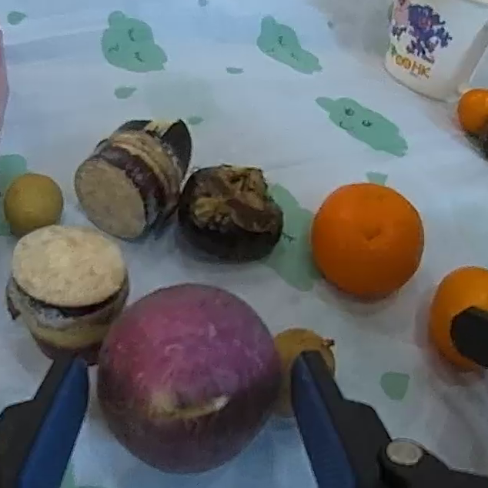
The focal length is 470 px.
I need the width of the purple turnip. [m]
Roughly 0.046m.
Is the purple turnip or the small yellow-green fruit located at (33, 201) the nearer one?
The purple turnip is nearer the lens.
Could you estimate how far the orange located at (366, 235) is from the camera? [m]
0.165m, roughly.
